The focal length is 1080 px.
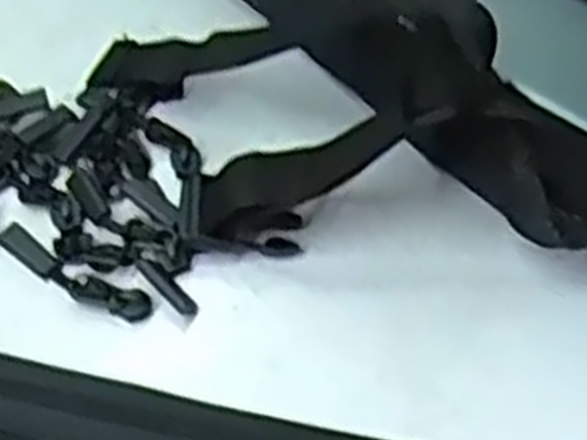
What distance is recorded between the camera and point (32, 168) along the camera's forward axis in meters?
0.387

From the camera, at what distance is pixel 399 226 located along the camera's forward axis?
387mm

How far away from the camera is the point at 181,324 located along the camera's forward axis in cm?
36.4

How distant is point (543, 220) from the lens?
0.362 meters

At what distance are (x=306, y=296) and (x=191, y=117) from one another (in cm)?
8.4

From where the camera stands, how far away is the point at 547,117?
365 mm

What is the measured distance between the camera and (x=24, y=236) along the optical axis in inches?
14.75

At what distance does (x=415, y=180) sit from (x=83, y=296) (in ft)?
0.412

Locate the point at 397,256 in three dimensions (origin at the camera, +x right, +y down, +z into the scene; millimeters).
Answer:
(36, 13, 381)

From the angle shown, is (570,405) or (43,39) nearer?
(570,405)

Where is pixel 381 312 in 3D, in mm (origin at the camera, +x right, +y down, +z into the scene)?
(30, 31, 370)

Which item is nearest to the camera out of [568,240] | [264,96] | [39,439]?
[39,439]

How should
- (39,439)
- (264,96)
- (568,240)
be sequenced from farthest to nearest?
(264,96), (568,240), (39,439)

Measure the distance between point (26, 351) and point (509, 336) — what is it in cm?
15.9

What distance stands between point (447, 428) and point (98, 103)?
6.76 inches

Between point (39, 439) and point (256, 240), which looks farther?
point (256, 240)

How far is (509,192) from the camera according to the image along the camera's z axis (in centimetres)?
36.9

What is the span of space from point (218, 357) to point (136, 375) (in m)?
0.027

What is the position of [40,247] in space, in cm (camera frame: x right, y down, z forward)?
(-8.6, 0.9, 37.3)

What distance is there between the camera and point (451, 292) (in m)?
0.375

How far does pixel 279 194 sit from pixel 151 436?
0.086 metres

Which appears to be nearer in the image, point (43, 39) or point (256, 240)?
point (256, 240)

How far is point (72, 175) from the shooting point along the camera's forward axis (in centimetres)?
38.7
